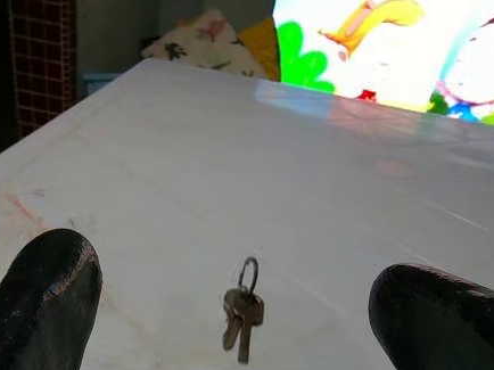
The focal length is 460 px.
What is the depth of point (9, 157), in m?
0.420
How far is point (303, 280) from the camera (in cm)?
31.9
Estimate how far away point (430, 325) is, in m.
0.085
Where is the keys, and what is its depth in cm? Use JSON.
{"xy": [240, 310], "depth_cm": 28.0}
